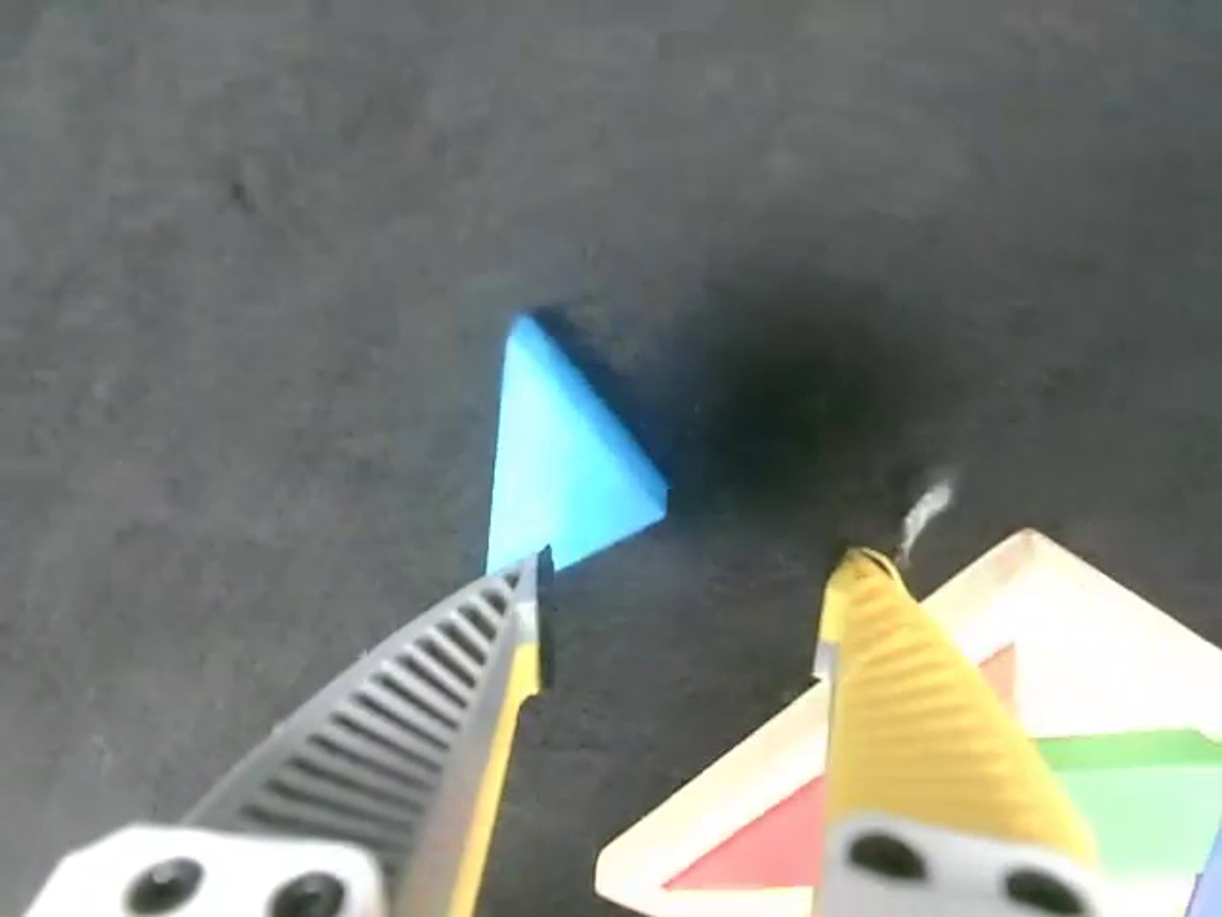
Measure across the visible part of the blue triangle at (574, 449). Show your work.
Real size ≈ 2.2 cm
Edges: (498, 443), (645, 455)
Apparent size = sqrt((645 - 498)^2 + (455 - 443)^2) = 147 px
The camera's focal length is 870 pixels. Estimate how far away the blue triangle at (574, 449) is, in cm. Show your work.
Depth = focal length * real size / apparent size = 870 * 2.2 / 147 = 13.0 cm
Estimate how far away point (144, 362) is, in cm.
12.8
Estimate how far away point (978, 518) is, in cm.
13.3
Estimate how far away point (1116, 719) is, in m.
0.147
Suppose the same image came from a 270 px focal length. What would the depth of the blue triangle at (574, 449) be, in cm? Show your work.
Depth = focal length * real size / apparent size = 270 * 2.2 / 147 = 4.0 cm
